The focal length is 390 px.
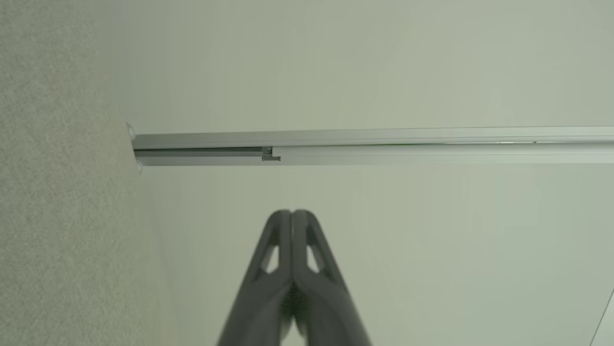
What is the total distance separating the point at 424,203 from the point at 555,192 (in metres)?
0.26

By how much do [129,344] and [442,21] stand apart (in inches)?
24.52

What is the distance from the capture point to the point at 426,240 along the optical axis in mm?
807

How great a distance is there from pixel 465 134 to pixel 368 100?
0.622 feet

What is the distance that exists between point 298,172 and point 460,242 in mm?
375

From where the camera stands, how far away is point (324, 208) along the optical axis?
0.77 meters

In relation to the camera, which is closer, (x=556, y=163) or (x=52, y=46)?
(x=52, y=46)

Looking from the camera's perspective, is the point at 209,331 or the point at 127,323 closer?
the point at 127,323

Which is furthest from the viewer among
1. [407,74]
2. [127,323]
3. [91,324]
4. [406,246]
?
[406,246]

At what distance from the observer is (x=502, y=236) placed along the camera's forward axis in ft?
2.64

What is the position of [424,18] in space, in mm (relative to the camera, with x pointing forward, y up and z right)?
(632, 246, 188)

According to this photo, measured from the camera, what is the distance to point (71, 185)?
272 mm

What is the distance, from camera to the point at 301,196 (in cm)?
76.3

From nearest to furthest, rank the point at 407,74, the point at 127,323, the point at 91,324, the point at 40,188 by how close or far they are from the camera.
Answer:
the point at 40,188
the point at 91,324
the point at 127,323
the point at 407,74

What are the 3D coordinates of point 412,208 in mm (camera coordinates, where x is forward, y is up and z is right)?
(776, -71, 213)

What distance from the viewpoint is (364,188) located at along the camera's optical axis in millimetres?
758

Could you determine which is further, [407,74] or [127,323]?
[407,74]

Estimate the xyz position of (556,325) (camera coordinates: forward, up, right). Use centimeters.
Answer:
(90.8, -36.6, 60.0)

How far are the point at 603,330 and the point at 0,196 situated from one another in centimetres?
120.2

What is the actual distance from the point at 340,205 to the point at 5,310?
617 millimetres

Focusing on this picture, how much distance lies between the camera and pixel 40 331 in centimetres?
22.6

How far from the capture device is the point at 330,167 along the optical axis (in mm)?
739

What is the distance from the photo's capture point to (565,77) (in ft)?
2.20
